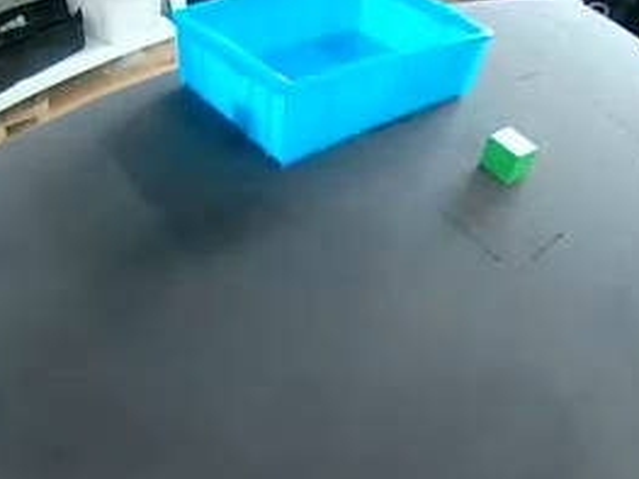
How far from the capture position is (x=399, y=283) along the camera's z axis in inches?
11.99

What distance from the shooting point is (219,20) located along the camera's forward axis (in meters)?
0.419

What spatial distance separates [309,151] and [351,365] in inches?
6.89

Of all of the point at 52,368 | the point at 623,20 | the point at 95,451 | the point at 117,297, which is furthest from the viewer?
the point at 623,20

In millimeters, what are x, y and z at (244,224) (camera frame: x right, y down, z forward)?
(-48, -10, 328)

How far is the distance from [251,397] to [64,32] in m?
1.777

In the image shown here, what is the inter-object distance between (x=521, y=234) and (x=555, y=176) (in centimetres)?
9.2

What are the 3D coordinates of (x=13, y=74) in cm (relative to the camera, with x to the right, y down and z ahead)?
(-105.5, -61.5, 147.9)

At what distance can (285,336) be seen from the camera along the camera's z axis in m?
0.275

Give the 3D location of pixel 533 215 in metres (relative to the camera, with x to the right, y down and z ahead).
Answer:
(0.158, -0.022, 0.361)

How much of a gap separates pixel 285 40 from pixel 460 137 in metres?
0.199

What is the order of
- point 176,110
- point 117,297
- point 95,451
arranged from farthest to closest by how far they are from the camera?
point 176,110
point 117,297
point 95,451

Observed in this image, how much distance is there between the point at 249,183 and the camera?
0.355m

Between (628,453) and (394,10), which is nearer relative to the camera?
(628,453)

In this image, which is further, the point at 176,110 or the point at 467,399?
the point at 176,110

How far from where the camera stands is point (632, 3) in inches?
59.66

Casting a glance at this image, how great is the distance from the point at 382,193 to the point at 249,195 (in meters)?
0.092

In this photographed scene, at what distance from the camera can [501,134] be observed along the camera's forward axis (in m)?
0.377

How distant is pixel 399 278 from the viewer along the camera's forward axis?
1.009 ft

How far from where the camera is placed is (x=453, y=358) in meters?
0.272

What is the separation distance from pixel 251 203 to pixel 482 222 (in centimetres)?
15.9

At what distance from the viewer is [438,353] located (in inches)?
10.76

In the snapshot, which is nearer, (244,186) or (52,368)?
(52,368)
